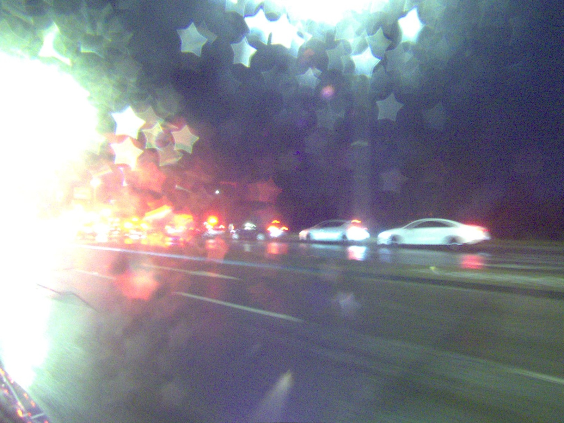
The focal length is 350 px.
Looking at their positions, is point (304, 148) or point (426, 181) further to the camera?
point (304, 148)

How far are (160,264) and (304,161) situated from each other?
112 ft

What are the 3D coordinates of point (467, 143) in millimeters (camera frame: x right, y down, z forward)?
(14987, -5330, 28158)

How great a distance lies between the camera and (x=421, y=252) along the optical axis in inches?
643

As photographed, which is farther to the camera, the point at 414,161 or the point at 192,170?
the point at 192,170

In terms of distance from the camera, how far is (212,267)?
35.8 ft

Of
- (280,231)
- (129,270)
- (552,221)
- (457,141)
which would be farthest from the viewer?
(552,221)

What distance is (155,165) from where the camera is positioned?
45104 millimetres

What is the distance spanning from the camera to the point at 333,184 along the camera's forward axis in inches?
1505

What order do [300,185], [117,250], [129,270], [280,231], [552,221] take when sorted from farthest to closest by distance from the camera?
[552,221]
[300,185]
[280,231]
[117,250]
[129,270]

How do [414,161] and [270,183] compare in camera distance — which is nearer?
[414,161]

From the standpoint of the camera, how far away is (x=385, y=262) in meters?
10.8

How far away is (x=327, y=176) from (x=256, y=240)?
14502 millimetres

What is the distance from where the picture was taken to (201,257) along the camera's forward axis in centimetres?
1273

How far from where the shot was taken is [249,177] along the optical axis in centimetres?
5326

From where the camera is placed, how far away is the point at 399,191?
33.5 m

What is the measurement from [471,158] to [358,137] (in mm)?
25213

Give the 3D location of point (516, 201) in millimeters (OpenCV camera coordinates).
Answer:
(34580, -1468, 51342)

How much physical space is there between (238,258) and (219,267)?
3.57 feet

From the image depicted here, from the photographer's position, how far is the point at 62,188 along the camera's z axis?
56.1 meters

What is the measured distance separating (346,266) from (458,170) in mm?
25956

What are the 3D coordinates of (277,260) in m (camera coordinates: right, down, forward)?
(-0.13, 1.49, 11.03)

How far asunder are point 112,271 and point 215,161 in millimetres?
27381
